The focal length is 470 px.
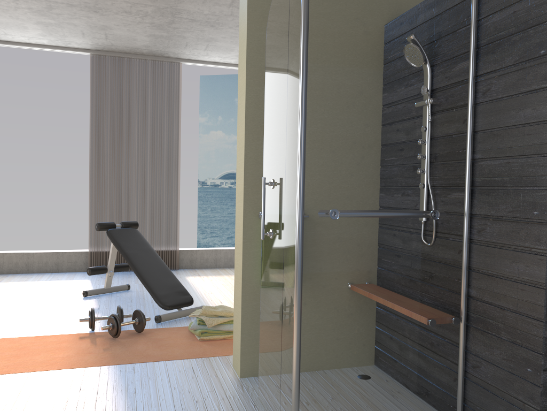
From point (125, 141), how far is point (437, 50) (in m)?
4.74

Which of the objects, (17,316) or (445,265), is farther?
(17,316)

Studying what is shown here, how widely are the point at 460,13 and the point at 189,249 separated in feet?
16.4

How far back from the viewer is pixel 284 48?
6.95 feet

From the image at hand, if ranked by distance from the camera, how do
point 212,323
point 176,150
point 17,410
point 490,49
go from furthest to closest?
1. point 176,150
2. point 212,323
3. point 17,410
4. point 490,49

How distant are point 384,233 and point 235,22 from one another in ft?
11.3

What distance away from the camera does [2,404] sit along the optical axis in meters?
2.38

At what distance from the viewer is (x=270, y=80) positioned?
233 centimetres

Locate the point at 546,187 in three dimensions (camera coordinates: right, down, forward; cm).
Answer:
(104, -7, 181)

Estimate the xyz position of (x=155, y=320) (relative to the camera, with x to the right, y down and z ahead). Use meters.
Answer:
(-0.95, 0.93, 3.83)

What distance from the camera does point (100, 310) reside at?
13.8 feet

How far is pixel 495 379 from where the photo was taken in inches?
80.1

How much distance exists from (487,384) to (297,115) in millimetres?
1432

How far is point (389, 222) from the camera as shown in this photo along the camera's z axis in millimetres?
2059

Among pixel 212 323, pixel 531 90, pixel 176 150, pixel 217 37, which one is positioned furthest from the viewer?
pixel 176 150

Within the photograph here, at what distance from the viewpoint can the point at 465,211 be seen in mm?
2172

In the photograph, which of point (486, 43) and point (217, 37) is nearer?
point (486, 43)

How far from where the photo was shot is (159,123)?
242 inches

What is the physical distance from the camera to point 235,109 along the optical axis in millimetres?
36426

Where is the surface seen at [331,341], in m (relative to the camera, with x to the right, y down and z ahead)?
(0.25, 0.57, 2.00)

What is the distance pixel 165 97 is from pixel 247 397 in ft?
14.9

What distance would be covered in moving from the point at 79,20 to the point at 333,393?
4.43 meters

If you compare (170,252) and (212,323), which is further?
(170,252)
